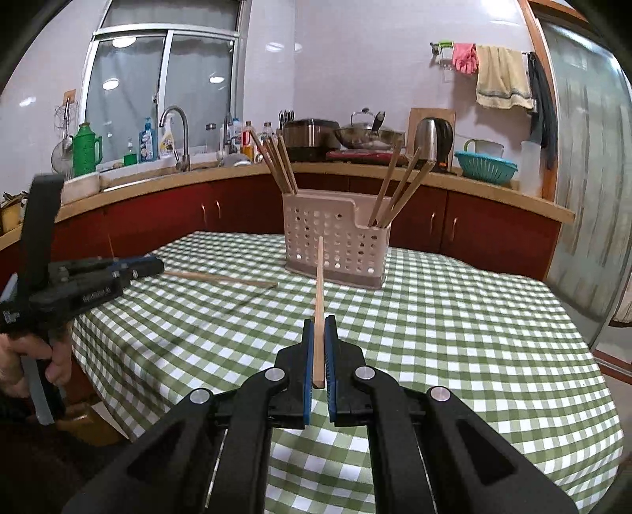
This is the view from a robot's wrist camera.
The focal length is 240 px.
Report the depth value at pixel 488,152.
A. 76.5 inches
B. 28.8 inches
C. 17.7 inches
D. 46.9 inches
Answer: B
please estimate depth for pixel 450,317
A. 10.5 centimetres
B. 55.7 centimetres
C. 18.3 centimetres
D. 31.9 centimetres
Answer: D
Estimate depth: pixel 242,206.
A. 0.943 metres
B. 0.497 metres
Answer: A
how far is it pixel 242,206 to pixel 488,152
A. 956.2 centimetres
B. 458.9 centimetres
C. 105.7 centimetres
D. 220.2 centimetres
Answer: C
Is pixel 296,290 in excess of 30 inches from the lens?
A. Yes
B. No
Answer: B
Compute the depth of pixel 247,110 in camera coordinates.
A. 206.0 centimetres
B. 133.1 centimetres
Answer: B
